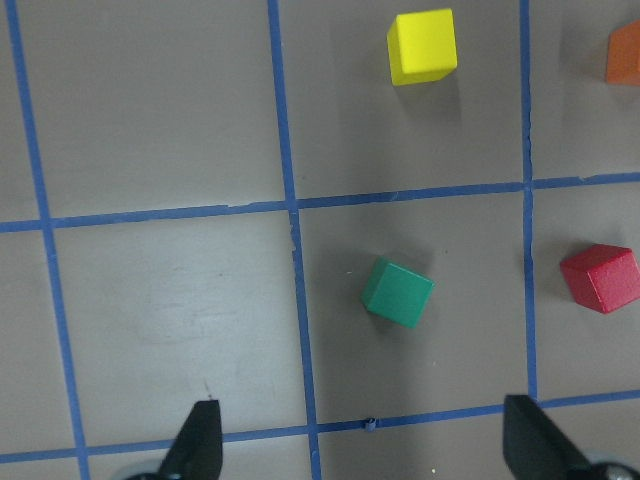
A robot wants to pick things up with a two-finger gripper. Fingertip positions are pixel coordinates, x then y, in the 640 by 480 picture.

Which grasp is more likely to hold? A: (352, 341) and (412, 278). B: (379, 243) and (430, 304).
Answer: B

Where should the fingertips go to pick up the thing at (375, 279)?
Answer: [[354, 273], [433, 300]]

